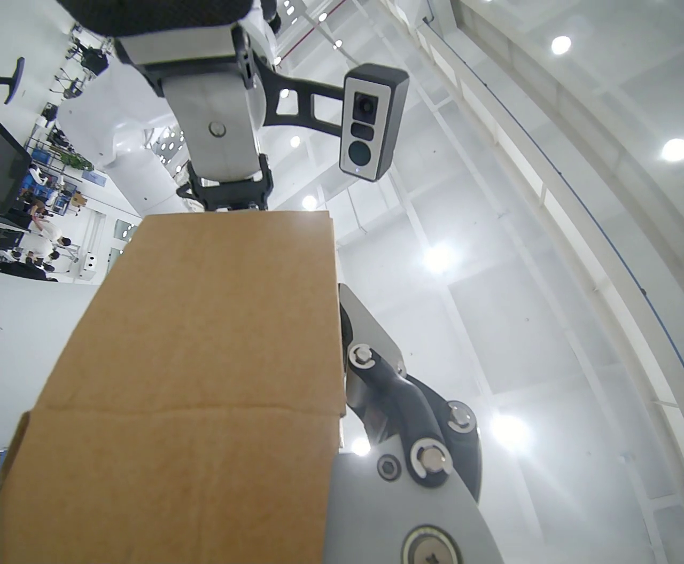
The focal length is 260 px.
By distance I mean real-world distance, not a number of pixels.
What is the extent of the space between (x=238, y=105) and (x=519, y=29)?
7171mm

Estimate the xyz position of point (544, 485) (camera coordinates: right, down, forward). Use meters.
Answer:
(3.781, 3.524, 4.181)

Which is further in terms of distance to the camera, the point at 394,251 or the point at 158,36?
the point at 394,251

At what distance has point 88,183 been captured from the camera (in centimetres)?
641.9

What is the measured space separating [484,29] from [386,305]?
6112 millimetres

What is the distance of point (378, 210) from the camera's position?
20.176ft

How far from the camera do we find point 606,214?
3846mm

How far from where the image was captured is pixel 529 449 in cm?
437.4

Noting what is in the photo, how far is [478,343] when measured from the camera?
194.68 inches

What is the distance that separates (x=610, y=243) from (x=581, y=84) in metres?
2.69

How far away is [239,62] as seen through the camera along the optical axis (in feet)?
0.33

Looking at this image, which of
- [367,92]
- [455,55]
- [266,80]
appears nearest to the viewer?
[367,92]

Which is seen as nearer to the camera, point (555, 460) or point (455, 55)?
point (555, 460)

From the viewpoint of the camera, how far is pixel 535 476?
13.997 ft

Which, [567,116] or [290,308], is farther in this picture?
[567,116]

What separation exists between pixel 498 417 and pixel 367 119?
603.0 cm

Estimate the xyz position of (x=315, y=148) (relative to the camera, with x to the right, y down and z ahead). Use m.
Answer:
(-0.463, -3.764, 6.797)

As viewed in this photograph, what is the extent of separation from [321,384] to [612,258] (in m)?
5.48

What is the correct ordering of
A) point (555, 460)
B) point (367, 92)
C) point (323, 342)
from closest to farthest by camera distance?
point (323, 342)
point (367, 92)
point (555, 460)

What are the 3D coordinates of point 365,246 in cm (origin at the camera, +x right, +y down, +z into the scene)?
(80.1, -102.2, 621.5)

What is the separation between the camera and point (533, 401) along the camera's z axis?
4.43 metres

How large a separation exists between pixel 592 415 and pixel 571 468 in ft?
3.32

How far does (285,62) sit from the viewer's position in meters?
7.23
